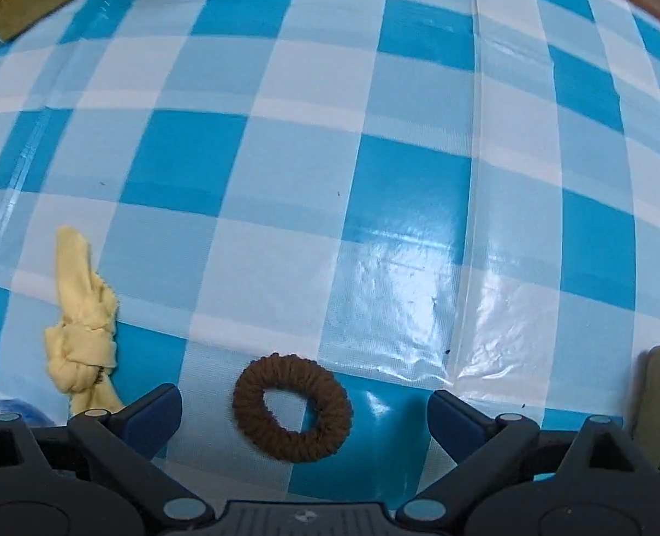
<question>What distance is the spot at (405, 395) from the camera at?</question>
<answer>16.5 cm.</answer>
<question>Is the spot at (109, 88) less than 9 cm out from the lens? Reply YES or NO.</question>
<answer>NO.</answer>
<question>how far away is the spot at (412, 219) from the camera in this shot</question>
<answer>18.2 cm.</answer>
